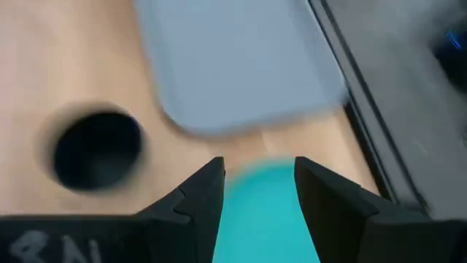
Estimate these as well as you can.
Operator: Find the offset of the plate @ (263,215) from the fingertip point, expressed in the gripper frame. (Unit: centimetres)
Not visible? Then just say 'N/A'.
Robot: right by 3.4 centimetres; down by 17.7 centimetres; forward by 18.1 centimetres
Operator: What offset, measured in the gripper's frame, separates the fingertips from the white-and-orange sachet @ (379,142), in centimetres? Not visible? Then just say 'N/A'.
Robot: N/A
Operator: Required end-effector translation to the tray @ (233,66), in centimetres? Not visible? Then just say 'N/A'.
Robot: left by 0.9 centimetres; up by 1.7 centimetres; forward by 33.5 centimetres
